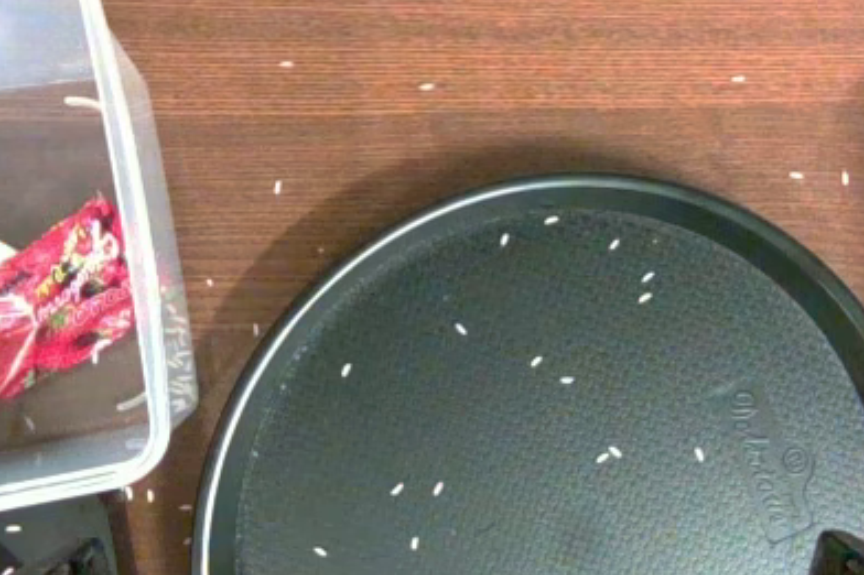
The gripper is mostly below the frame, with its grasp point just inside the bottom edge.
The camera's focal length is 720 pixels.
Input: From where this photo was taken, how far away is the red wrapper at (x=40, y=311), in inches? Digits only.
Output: 12
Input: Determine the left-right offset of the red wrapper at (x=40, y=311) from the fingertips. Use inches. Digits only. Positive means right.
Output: -7
